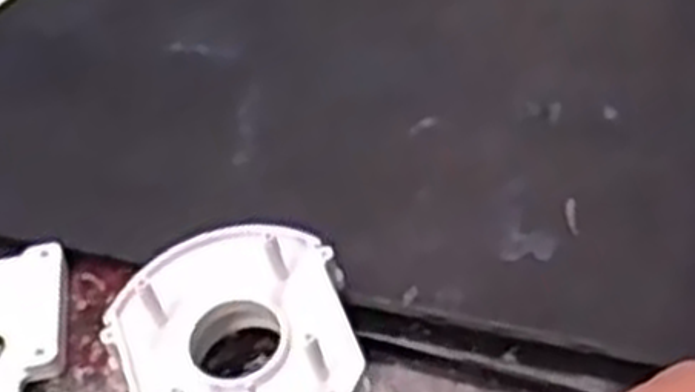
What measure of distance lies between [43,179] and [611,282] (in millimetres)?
179

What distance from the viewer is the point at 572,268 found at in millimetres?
347

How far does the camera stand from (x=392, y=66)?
40.4 cm

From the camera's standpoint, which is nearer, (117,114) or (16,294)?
(16,294)

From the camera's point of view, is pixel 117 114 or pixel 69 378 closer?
pixel 69 378

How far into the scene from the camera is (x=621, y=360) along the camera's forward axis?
1.072 feet

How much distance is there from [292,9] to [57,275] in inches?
4.90

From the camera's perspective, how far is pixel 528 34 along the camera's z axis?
40.4 centimetres

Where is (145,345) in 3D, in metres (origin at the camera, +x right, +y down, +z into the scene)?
(-0.052, 0.039, 0.326)

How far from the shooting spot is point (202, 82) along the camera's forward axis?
0.412 metres

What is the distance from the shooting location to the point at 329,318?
323mm

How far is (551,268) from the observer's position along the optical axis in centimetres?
34.8

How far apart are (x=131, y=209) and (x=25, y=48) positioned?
89 mm

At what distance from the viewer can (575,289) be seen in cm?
34.2

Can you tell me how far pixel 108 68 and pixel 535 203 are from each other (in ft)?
0.517

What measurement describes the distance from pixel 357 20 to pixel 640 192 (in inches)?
4.72

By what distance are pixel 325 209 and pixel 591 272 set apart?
0.082 meters

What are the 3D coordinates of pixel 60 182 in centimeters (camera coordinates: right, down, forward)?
(-8.9, -0.5, 39.1)

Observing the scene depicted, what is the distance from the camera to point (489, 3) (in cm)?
41.6

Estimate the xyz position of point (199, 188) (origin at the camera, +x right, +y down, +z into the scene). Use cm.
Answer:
(-4.6, -0.3, 38.4)
